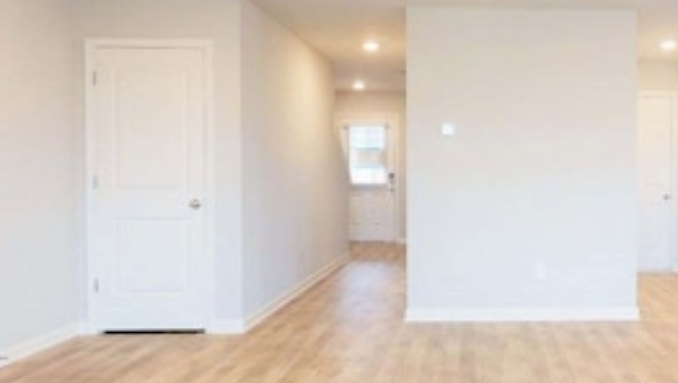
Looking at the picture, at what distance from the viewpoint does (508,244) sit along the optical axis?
16.3 feet

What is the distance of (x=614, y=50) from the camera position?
4.73 m

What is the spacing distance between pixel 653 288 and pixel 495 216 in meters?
2.28

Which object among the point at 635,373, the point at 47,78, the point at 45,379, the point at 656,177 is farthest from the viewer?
the point at 656,177

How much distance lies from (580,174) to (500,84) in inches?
39.2

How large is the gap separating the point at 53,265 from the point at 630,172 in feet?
14.3

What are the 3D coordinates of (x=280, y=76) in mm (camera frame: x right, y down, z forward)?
(-431, -1046, 5986)

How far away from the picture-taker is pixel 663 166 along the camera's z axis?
265 inches

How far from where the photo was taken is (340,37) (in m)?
6.36

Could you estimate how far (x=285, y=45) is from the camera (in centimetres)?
610

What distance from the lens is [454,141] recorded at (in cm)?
502

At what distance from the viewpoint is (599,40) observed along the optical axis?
475 cm

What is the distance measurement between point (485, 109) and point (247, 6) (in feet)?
6.53

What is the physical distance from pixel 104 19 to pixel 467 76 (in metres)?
2.72

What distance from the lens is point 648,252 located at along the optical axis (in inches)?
269

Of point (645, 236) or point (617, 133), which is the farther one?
point (645, 236)

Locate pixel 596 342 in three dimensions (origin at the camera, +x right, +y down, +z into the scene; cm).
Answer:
(184, 109, 418)

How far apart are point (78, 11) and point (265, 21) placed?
1.30 m

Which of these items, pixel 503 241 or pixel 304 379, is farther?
pixel 503 241

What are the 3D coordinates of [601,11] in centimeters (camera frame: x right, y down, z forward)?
(214, -147, 471)

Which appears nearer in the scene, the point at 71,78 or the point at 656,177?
the point at 71,78

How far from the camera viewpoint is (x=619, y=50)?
473cm

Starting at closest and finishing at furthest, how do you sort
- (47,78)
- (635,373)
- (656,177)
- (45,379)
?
1. (635,373)
2. (45,379)
3. (47,78)
4. (656,177)
